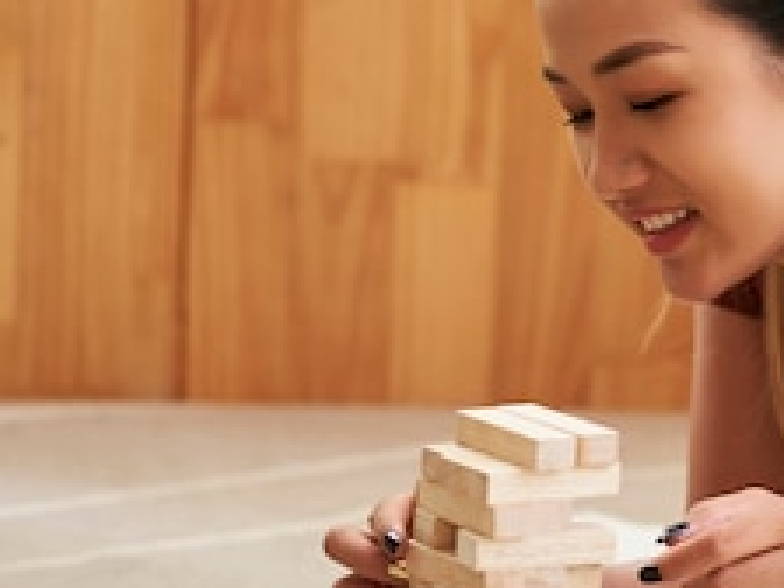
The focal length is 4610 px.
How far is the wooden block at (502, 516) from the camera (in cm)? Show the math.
Opposite edges: (415, 505), (569, 527)
Physical size ≈ 8.0 cm
Apparent size = √((569 − 415)² + (527 − 505)²) = 156 px
Depth = focal length × physical size / apparent size = 4610 × 8.0 / 156 = 236.4 cm
